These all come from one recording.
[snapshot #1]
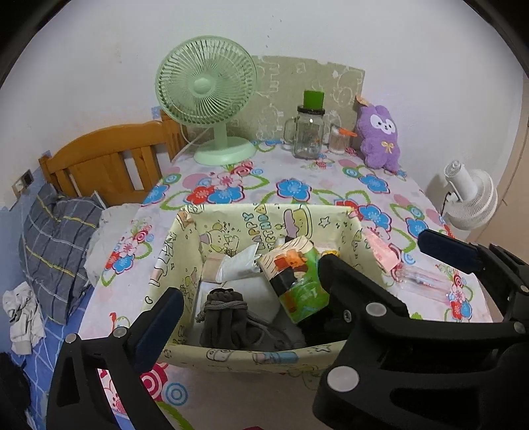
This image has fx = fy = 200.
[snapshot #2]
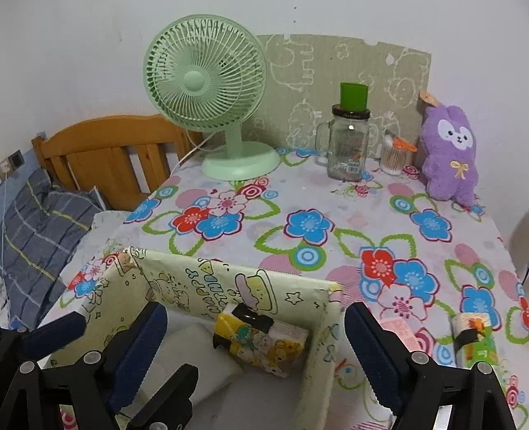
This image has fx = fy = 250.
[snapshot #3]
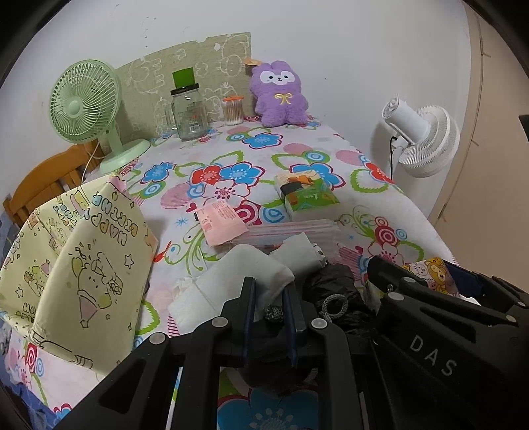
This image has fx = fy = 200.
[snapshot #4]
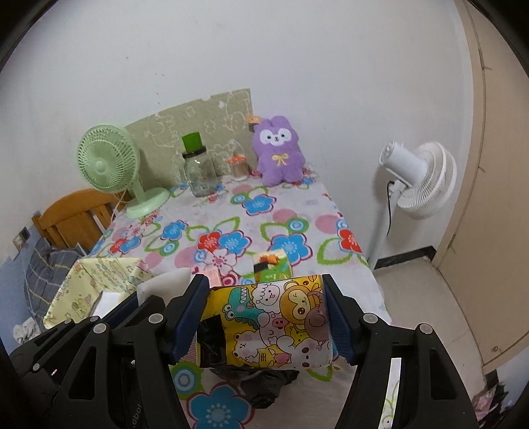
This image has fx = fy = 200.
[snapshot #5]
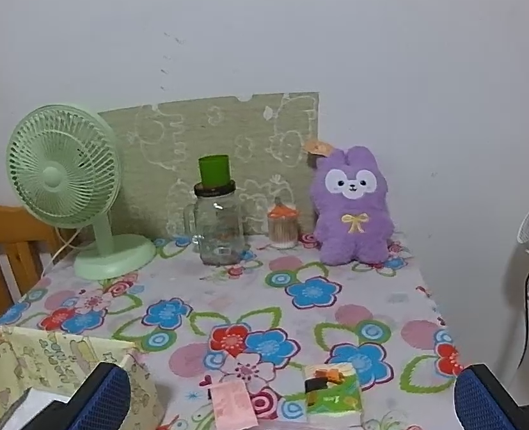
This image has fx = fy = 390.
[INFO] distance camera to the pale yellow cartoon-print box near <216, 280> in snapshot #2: 19.7 cm.
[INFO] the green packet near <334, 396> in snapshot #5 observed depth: 34.3 cm.
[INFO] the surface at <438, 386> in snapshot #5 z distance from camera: 36.4 cm.
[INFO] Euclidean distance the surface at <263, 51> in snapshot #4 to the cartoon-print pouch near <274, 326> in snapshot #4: 67.4 cm.
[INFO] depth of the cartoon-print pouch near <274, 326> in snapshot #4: 9.3 cm.
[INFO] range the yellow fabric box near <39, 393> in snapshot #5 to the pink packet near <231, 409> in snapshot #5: 23.9 cm.
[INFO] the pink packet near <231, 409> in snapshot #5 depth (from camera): 34.6 cm.
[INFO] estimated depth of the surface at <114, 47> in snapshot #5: 70.9 cm.
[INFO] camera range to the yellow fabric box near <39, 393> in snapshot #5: 37.6 cm.
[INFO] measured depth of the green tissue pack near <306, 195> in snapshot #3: 20.5 cm.
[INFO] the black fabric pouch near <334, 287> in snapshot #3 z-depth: 13.1 cm.
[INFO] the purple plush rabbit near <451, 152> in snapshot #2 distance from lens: 38.5 cm.
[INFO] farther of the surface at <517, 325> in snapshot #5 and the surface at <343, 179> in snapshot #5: The surface at <517, 325> in snapshot #5.
